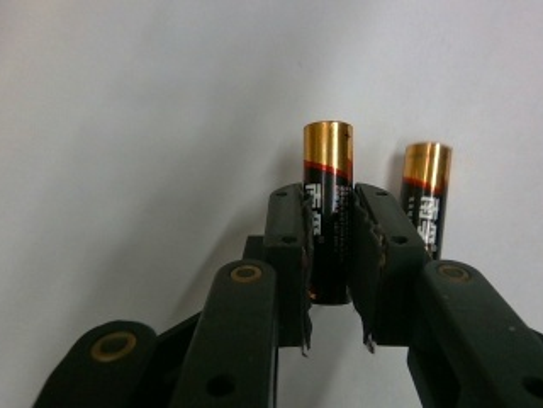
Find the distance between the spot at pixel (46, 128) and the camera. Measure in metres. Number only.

0.131

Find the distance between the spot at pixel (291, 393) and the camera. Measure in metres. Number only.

0.115

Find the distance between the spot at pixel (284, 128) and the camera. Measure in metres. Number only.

0.126

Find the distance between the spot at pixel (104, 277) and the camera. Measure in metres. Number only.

0.123

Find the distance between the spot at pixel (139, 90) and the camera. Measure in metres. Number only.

0.131

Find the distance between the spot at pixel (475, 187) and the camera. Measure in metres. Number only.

0.119

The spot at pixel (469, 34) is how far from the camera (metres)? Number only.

0.126

